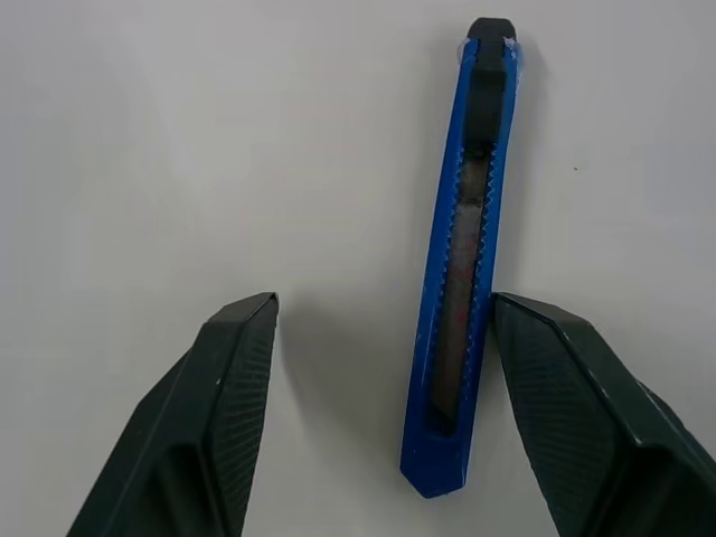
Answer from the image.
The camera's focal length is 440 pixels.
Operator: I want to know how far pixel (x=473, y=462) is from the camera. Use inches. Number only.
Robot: 3.9
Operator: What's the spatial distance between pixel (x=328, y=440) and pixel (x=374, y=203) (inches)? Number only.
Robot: 2.3
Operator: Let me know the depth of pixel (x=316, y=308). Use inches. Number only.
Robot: 4.2
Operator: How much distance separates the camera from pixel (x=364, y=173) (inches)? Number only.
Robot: 4.2
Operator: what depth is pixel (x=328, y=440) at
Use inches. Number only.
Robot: 4.1
